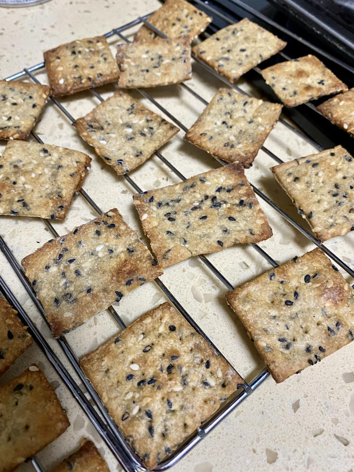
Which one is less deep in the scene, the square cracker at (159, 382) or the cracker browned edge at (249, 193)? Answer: The nearer one is the square cracker.
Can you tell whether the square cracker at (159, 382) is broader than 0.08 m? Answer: no
